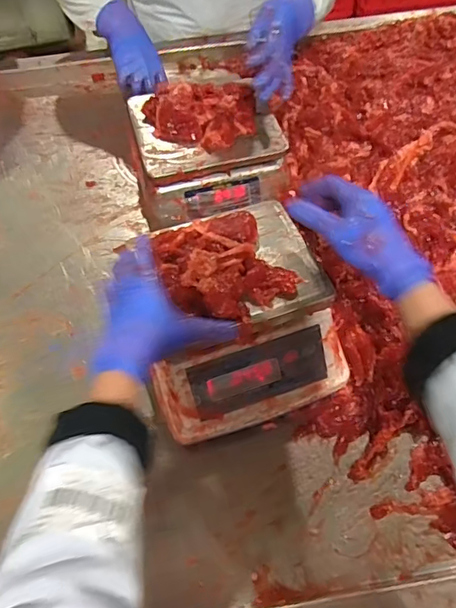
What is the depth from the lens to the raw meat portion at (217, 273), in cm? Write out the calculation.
Edges: (159, 274), (257, 226)
Physical span across the line of sight ≈ 12.2 cm
Span in pixels = √((257 - 159)² + (274 - 226)²) = 109 px
Focal length ≈ 490 px
Depth = focal length × physical span / span in pixels = 490 × 12.2 / 109 = 54.8 cm
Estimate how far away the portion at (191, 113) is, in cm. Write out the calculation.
Edges: (141, 112), (255, 112)
Physical span across the line of sight ≈ 17.5 cm
Span in pixels = 255 - 141 = 114 px
Depth = focal length × physical span / span in pixels = 490 × 17.5 / 114 = 75.2 cm
